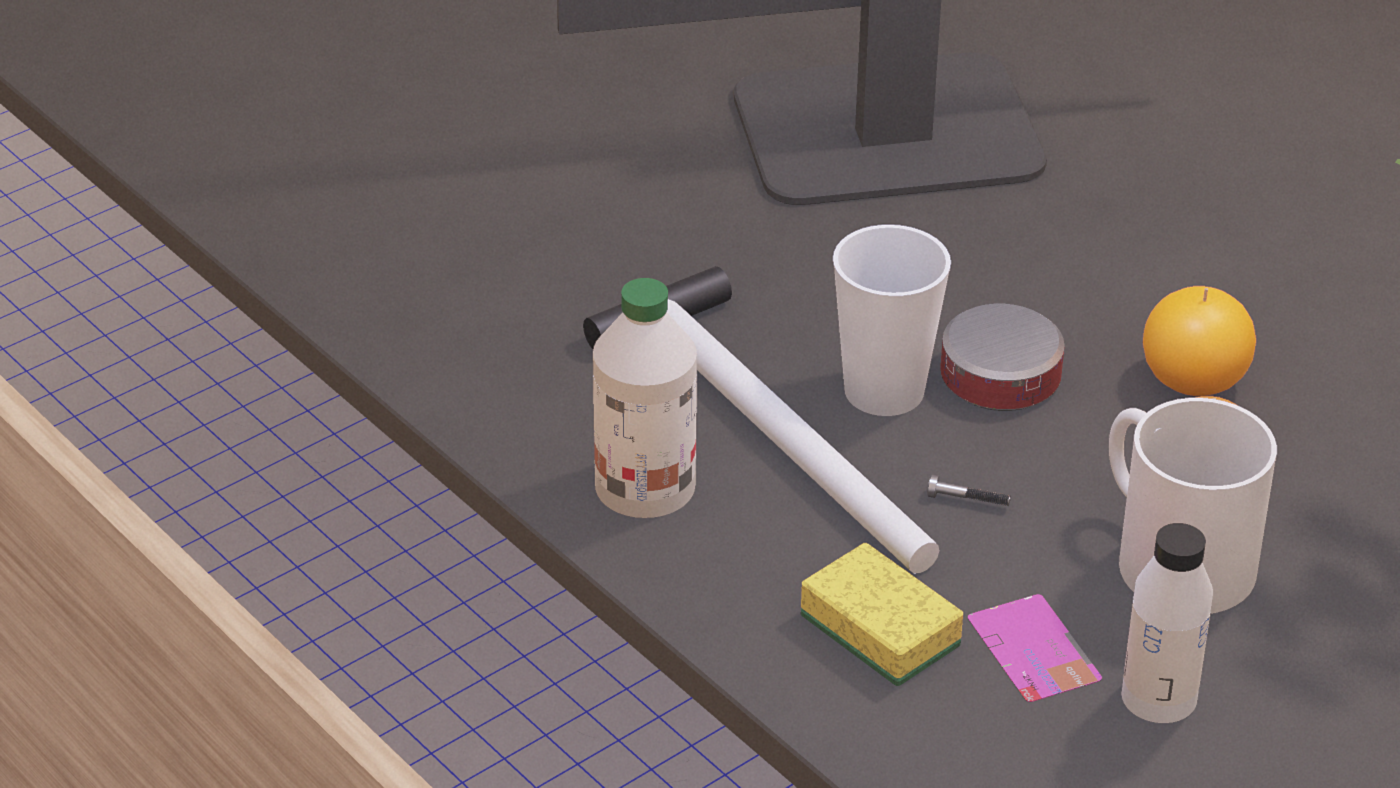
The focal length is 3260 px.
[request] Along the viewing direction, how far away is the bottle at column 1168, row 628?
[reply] 1.98 metres
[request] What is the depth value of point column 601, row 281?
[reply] 2.38 metres
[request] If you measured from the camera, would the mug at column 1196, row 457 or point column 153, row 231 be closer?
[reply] the mug at column 1196, row 457
